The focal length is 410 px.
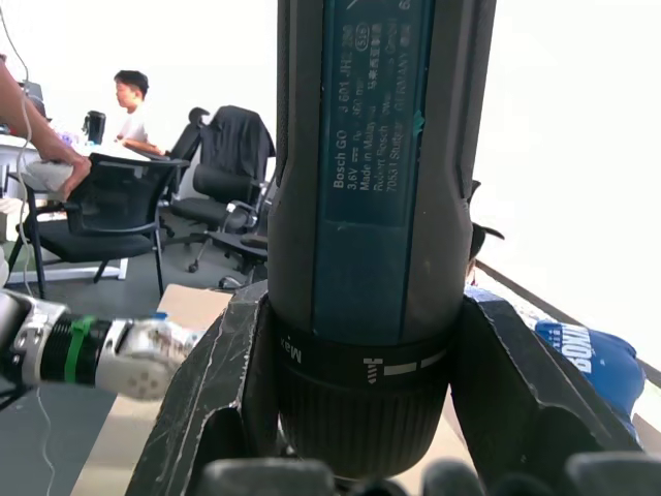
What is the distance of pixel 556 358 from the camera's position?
6.4 cm

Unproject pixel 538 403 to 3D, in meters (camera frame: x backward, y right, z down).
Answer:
(-0.056, 0.029, 0.022)

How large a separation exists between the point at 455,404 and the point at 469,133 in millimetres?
54

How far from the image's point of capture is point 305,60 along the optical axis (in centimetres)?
6.1

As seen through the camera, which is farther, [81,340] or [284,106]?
[81,340]

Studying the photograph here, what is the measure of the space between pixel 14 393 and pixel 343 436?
0.391 metres

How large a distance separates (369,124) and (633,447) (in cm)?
5.7

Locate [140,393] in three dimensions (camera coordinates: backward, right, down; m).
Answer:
(-0.343, -0.165, 0.127)

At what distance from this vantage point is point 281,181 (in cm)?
6.9

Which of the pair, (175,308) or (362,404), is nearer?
(362,404)

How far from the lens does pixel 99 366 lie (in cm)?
33.8

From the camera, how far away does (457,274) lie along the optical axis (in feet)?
0.232

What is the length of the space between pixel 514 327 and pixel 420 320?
1.6 cm

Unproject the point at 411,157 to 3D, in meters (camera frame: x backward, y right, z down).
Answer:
(-0.062, 0.012, -0.013)

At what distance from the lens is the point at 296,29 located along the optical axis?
0.199 feet

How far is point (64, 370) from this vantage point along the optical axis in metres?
0.337

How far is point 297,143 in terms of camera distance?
0.064m

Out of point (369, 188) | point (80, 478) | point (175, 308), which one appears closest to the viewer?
point (369, 188)

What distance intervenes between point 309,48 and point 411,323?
47 millimetres

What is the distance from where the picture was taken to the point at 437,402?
82mm

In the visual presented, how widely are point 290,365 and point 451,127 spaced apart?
5.0cm

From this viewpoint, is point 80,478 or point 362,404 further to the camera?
point 80,478

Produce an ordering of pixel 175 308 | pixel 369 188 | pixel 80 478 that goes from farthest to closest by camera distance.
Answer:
pixel 175 308
pixel 80 478
pixel 369 188
